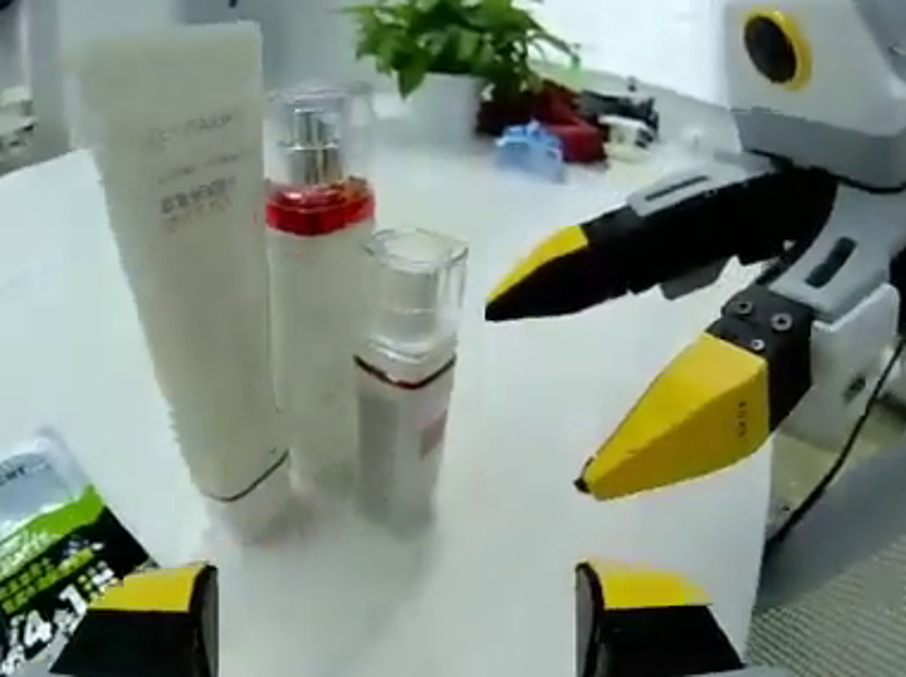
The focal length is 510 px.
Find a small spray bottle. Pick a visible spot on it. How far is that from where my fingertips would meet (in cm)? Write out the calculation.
Where the fingertips would meet: at (372, 548), depth ≈ 12.4 cm
Small spray bottle: at (405, 362), depth ≈ 15.4 cm
Forward = object depth - fingertip depth = 15.4 - 12.4 = 3.0 cm
Right of the fingertips ≈ 1.0 cm
Down from the fingertips ≈ -4.8 cm
Total distance = √(forward² + right² + down²) = √(3.0² + 1.0² + (-4.8)²) = 5.7 cm
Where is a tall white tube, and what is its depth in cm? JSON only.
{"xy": [172, 100], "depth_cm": 10.4}
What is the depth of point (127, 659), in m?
0.066
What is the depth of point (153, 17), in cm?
208.0
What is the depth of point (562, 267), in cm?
15.0
